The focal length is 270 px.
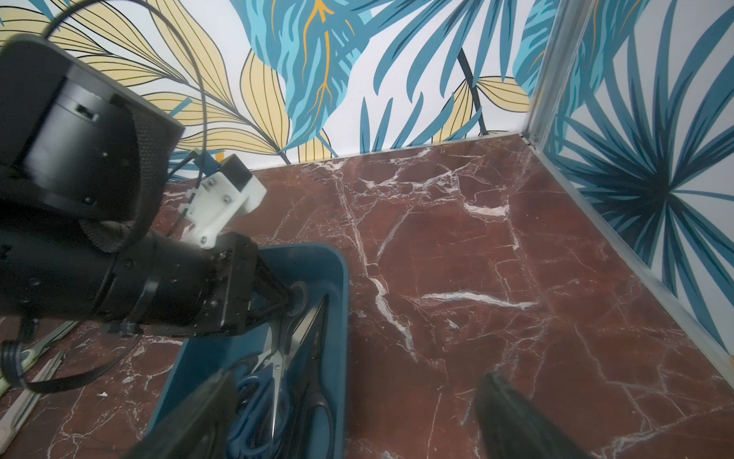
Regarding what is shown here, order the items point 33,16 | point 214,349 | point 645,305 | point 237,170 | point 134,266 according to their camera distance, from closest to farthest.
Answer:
point 134,266 → point 237,170 → point 214,349 → point 645,305 → point 33,16

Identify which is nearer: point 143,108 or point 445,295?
point 143,108

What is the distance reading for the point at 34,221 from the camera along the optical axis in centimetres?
12.2

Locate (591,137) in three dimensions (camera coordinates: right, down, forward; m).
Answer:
(0.372, -0.143, 0.472)

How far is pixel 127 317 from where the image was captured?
15.6 centimetres

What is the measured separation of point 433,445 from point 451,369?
0.068 metres

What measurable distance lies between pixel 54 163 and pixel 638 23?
0.603 meters

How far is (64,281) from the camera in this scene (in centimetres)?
12.9

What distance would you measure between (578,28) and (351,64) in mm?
376

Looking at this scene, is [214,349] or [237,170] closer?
[237,170]

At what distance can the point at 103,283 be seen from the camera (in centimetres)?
14.1

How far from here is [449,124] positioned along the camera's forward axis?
0.589m

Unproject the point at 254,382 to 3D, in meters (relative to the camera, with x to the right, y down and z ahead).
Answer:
(-0.116, 0.146, 0.273)

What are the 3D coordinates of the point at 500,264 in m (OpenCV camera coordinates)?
(0.175, 0.042, 0.370)

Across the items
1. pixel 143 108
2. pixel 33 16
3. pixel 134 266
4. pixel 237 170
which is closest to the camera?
pixel 143 108

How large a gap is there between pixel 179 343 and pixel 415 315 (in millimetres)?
301

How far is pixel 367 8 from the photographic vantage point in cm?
44.8

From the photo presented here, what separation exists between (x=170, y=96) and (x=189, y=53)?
0.338 ft

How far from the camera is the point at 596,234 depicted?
38.6cm

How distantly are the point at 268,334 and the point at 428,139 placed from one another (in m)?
0.486

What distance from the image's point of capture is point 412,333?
12.57 inches

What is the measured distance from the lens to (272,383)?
0.873 feet
